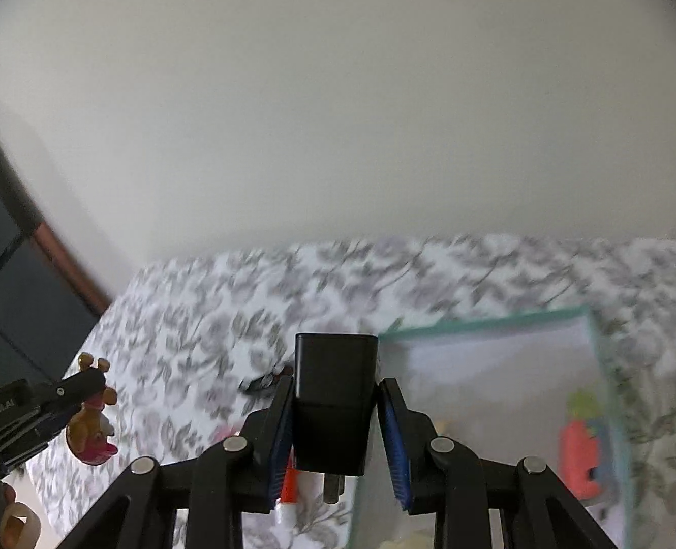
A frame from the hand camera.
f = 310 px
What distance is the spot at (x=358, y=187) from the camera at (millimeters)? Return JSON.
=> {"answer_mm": 461}
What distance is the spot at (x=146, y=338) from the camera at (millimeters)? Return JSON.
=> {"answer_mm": 519}
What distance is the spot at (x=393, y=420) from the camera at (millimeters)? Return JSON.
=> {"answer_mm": 91}
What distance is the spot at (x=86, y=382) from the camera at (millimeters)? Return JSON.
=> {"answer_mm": 144}
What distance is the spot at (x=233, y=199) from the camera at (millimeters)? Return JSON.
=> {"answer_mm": 568}
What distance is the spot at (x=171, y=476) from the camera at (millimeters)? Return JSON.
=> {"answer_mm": 62}
